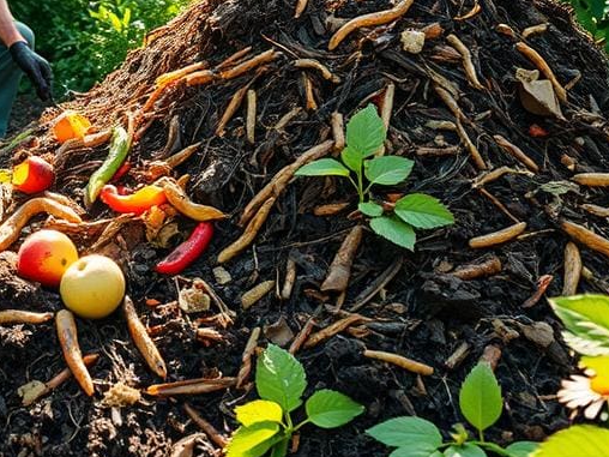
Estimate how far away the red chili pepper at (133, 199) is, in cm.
215.0
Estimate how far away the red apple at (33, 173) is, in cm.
236.3
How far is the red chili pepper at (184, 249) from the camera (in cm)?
204.2
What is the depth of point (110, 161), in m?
2.309
